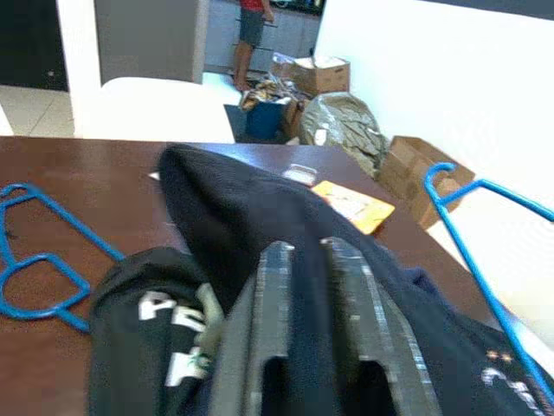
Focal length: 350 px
### At what distance from the camera does the dark cloth near (226, 209) appear? In centimetres, please.
It's roughly 13.7 cm from the lens.

